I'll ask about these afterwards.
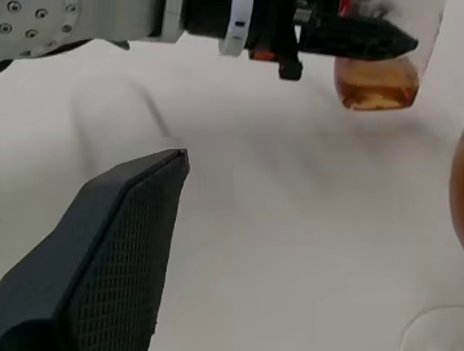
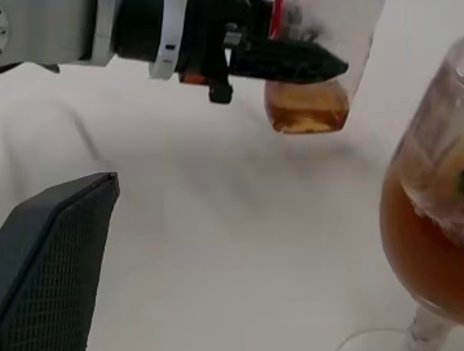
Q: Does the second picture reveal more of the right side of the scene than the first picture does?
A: Yes.
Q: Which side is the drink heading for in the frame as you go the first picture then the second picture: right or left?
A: Left.
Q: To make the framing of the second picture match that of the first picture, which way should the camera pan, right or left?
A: Left.
